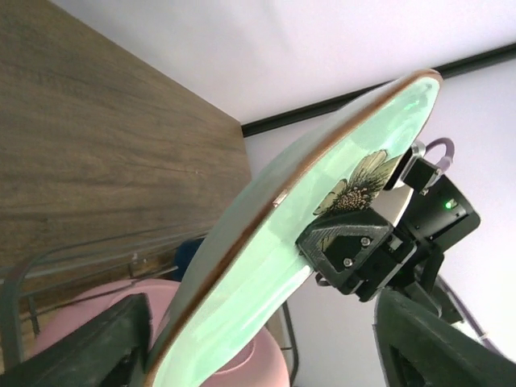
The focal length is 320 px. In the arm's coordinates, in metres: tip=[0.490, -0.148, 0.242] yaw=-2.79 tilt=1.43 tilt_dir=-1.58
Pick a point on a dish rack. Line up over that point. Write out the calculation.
Dish rack: pixel (139, 255)
Spot straight below the gripper: (4, 354)
Error right in the image ~ 0.159 m
Error up in the image ~ 0.164 m
Image right, in the arm's axes = (cos(yaw), sin(yaw)) = (cos(-2.79), sin(-2.79)) = (-0.939, -0.344)
Image up, in the arm's axes = (-sin(yaw), cos(yaw)) = (0.344, -0.939)
Move = error right * image right + error up * image up = 0.159 * (-0.939, -0.344) + 0.164 * (0.344, -0.939) = (-0.093, -0.209) m
Target = tip + move = (0.490, -0.148) + (-0.093, -0.209) = (0.397, -0.357) m
Length of the move = sqrt((-0.093)**2 + (-0.209)**2) = 0.229 m
Already lined up (within 0.02 m)? 0.229 >= 0.02, so no
